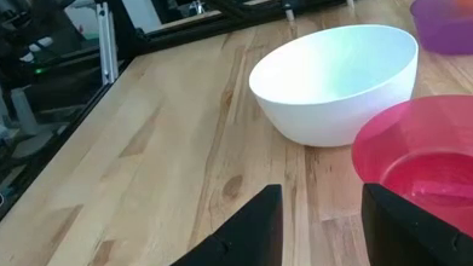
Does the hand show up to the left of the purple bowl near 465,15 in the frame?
Yes.

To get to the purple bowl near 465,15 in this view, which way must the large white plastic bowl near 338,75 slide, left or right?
right

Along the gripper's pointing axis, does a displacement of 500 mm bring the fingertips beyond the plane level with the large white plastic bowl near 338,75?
Yes.

